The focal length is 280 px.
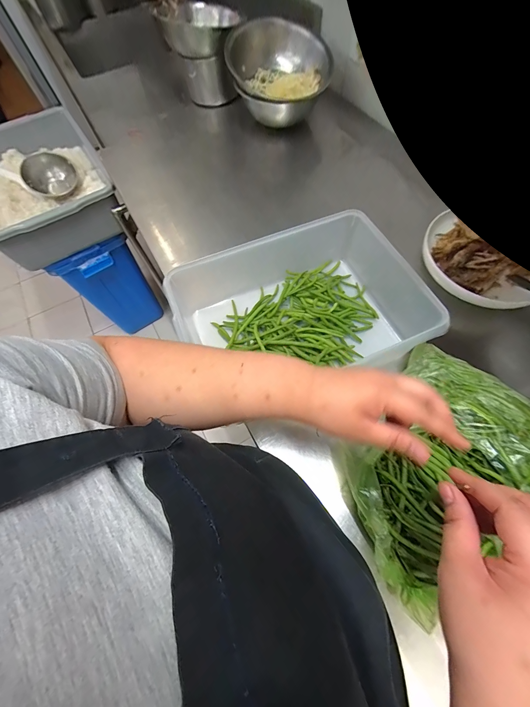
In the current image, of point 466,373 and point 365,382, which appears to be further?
point 466,373

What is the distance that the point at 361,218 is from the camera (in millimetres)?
478

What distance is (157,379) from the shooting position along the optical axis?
0.933ft

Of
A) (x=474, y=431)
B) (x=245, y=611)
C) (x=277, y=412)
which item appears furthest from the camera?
(x=474, y=431)

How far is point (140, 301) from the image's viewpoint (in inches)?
49.37

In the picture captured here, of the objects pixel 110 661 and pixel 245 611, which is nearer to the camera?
pixel 110 661

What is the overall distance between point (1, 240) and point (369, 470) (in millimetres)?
1063

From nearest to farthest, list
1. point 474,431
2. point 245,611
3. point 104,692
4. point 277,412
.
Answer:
point 104,692
point 245,611
point 277,412
point 474,431

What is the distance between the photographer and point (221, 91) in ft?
2.69

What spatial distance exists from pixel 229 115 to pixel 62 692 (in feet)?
3.77

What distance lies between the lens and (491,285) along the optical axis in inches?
19.71

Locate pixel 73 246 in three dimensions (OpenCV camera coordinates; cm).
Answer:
(-62.3, -35.0, 91.3)

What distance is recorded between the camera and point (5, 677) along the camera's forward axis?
0.290 ft

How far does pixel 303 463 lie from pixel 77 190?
3.958 ft

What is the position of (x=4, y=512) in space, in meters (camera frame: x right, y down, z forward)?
(-0.106, 0.064, 0.114)

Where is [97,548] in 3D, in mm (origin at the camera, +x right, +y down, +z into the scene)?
(-75, 87, 125)

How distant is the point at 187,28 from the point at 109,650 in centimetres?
114.7

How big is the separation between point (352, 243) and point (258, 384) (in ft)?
1.25

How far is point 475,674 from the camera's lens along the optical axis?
6.11 inches

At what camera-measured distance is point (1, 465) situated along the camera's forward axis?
0.12 m

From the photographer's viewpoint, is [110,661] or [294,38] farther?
[294,38]

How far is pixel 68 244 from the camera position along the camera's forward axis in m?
0.90

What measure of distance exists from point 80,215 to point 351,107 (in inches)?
33.34
